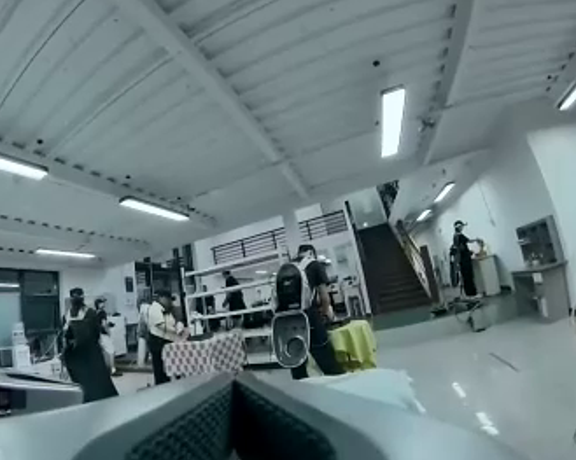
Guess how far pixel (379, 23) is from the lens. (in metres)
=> 1.790 m.
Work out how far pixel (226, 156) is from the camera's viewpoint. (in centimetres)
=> 315.3 cm.
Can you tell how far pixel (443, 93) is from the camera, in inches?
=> 102.6 in.
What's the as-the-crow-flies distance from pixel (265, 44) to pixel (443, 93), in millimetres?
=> 2016 mm.
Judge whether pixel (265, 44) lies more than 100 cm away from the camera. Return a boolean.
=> True
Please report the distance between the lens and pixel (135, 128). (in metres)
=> 2.207 m.
